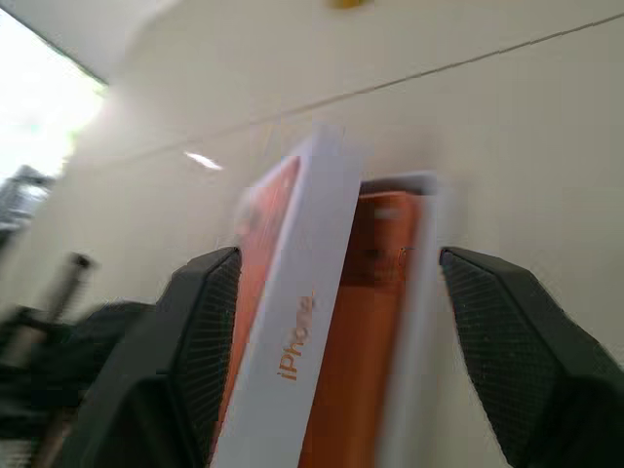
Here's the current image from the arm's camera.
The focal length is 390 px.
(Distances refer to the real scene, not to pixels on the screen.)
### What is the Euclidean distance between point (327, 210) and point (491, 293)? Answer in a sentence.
The segment joining point (327, 210) and point (491, 293) has a length of 3.3 in.

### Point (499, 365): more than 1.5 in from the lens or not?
Yes

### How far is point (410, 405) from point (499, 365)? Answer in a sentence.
The Euclidean distance from point (410, 405) to point (499, 365) measures 3.3 in.

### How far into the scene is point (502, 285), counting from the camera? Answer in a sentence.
The image puts point (502, 285) at a depth of 2.9 in.

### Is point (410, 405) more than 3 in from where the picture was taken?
Yes

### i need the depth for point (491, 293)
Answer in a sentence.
The estimated depth of point (491, 293) from the camera is 3.0 in.

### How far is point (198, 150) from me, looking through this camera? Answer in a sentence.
Point (198, 150) is at a depth of 15.4 in.

